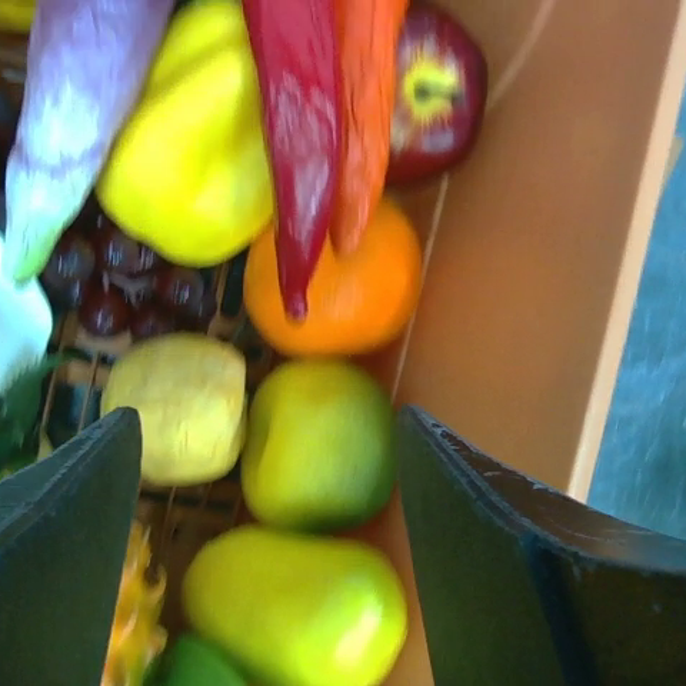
Toward the yellow pepper located at column 186, row 182: must the carrot located at column 372, row 127 shift left or right in the frame?
Answer:
left
Does 0.052 m of forward motion overshoot the carrot located at column 372, row 127, in terms of where the gripper's fingertips end up? Write 1 for yes and 0 for no.
Answer:
0
